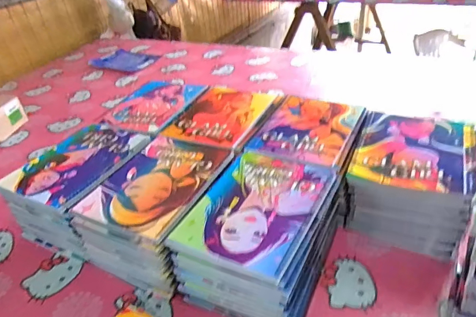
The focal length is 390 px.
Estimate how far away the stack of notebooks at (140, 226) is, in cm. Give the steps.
Edge pixels: (172, 138), (112, 274)
Physical span ≈ 22.8 cm
Apparent span = √((172 − 112)² + (274 − 138)²) = 149 px
Distance from the camera = focal length × physical span / apparent span = 390 × 22.8 / 149 = 59.7 cm
